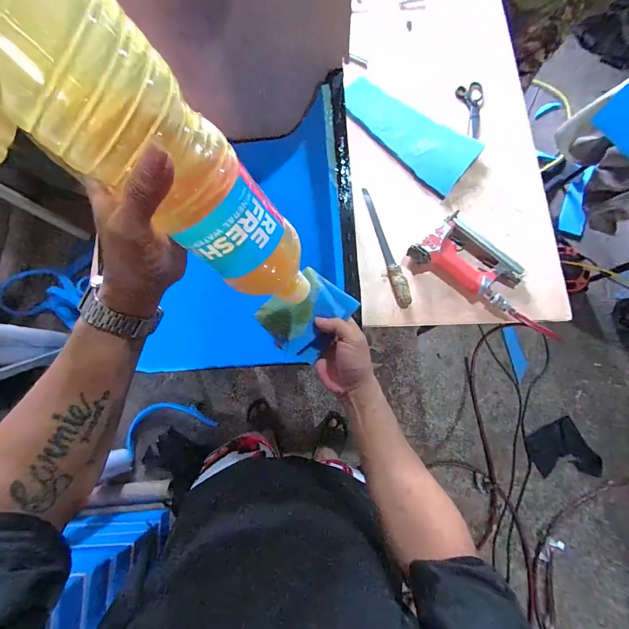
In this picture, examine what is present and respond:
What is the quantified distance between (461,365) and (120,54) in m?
1.37

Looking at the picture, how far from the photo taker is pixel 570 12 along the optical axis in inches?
36.32

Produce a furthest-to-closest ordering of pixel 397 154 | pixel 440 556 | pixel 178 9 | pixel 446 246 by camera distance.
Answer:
pixel 397 154 > pixel 446 246 > pixel 178 9 > pixel 440 556

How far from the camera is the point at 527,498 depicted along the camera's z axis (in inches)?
46.58

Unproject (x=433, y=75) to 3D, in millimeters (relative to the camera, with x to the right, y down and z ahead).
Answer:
(300, -601, 807)

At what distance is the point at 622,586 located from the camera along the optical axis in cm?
110.2

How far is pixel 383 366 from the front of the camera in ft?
4.39

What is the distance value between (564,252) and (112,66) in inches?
64.75

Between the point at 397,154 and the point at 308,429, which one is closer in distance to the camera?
the point at 397,154

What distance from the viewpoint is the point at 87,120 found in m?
0.15

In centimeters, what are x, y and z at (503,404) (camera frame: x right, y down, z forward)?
(74.2, 35.4, 126.3)

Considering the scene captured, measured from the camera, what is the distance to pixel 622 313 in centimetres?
130.9

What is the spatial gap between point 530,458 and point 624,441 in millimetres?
330

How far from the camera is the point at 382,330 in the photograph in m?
1.36

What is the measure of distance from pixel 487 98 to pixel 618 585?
1.62 m

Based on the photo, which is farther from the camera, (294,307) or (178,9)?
(178,9)

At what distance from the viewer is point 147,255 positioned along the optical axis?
0.664 ft

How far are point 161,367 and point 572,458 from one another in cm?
147.0

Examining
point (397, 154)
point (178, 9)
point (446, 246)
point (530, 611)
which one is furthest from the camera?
point (530, 611)

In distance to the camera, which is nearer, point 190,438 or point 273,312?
point 273,312

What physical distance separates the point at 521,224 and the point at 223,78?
66.1 cm

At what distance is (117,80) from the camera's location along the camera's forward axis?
0.493ft

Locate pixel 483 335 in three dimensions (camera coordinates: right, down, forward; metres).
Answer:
(0.662, 0.084, 1.256)
